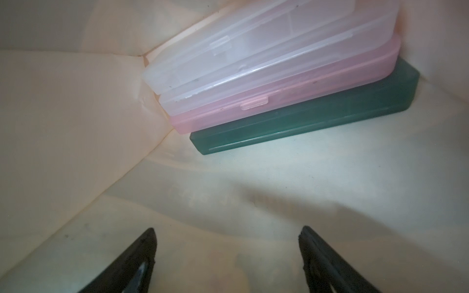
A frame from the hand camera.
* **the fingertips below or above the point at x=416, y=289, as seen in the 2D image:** above
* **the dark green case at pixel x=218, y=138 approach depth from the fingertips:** 12 cm
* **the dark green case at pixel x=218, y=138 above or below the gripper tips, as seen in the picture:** above
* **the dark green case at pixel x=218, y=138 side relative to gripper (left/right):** left
